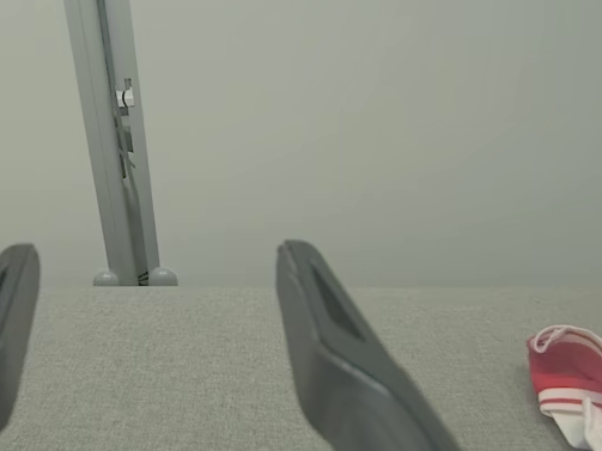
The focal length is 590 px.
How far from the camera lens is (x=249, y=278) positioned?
0.788 m

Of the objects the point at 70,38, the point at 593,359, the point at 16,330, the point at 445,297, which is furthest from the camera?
the point at 70,38

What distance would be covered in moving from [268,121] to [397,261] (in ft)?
0.773

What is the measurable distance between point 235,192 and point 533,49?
1.153ft

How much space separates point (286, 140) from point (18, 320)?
0.644m

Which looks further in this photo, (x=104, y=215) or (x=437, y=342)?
(x=104, y=215)

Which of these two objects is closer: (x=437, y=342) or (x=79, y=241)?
(x=437, y=342)

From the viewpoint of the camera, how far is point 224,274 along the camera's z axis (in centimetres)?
78.8

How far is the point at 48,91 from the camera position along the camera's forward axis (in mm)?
682

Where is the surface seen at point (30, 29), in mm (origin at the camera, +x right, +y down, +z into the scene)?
(-320, -238, 653)

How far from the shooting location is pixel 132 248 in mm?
783

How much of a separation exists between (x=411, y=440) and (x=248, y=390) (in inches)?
11.14

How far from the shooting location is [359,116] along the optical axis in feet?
2.323

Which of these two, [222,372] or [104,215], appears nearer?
[222,372]

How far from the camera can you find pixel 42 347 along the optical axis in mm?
381

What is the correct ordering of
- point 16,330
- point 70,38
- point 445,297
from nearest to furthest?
point 16,330, point 445,297, point 70,38

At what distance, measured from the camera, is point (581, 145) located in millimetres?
721

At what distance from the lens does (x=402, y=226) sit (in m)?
0.760

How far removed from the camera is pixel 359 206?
2.459ft

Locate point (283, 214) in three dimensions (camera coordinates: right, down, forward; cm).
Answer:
(-2.4, -1.3, 75.5)

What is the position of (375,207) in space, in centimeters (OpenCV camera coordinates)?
(8.4, -2.1, 75.1)

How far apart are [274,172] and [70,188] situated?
0.266 m

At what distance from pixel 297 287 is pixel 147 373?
0.942 feet
